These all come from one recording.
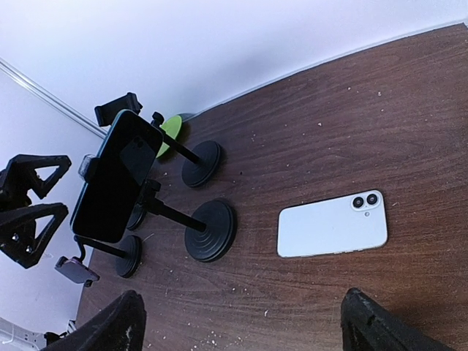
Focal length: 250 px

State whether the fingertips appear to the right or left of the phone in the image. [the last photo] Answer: left
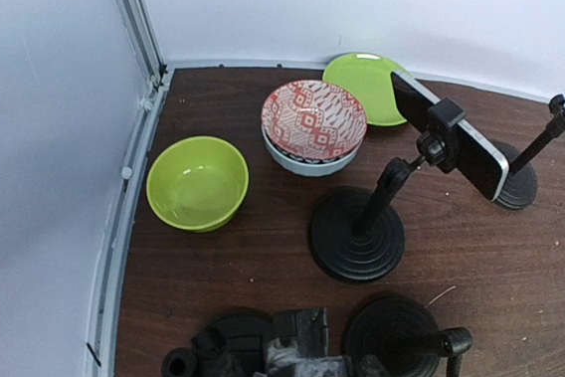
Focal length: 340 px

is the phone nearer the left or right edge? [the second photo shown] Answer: right
